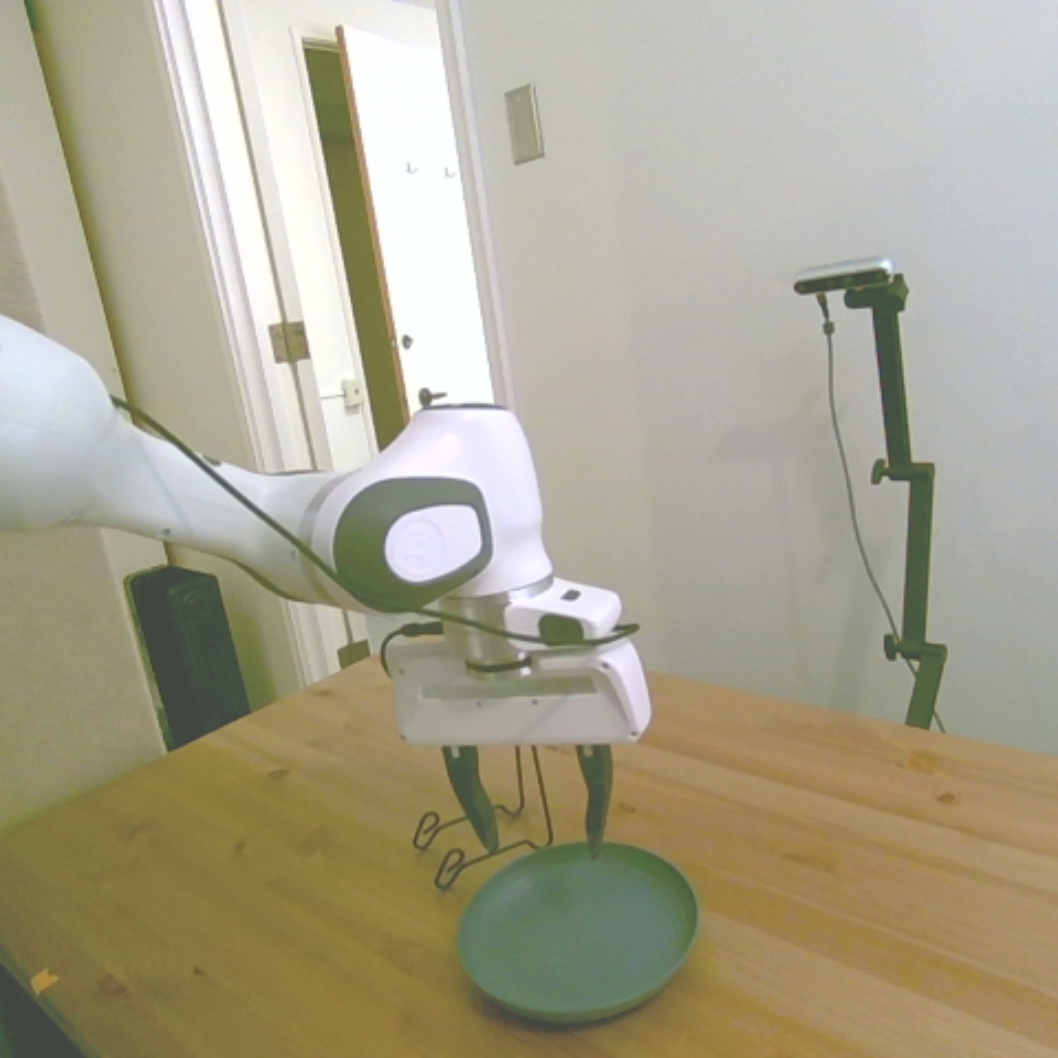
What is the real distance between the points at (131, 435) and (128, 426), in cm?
0.5
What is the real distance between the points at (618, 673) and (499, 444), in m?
0.178
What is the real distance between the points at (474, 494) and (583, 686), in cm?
16.4
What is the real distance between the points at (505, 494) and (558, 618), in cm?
9.2
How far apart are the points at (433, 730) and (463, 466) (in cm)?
22.1
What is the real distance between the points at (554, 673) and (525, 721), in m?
0.046
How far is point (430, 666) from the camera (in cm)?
65.1
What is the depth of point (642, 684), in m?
0.621
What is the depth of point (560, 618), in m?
0.592
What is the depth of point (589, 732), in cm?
62.2
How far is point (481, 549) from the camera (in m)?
0.562
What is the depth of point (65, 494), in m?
0.424
